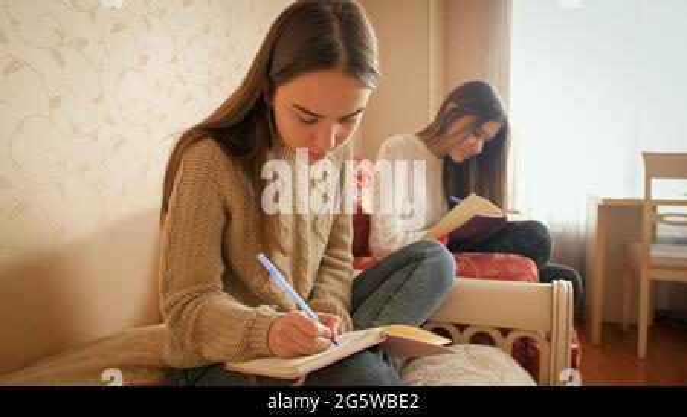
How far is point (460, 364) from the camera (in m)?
0.801
